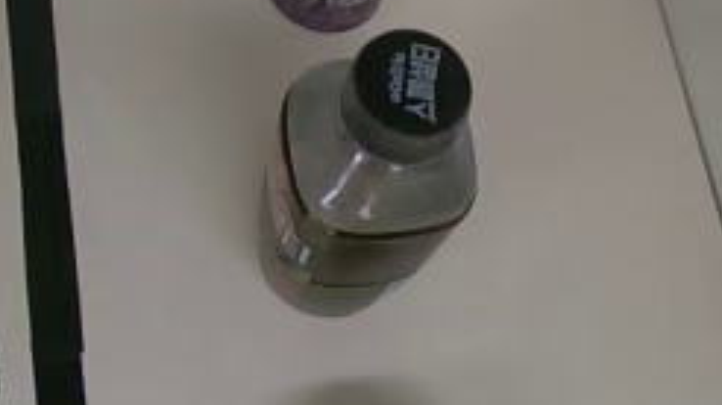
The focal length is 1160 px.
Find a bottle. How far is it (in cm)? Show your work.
Pixel: (368, 186)
Endpoints: (268, 173), (473, 173)
Apparent span = 473 - 268 = 205 px
Actual span: about 7.3 cm
Depth = focal length * actual span / apparent span = 1160 * 7.3 / 205 = 41.3 cm
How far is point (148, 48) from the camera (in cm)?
52.0
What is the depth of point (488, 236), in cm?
53.1
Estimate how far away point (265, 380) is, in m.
0.479
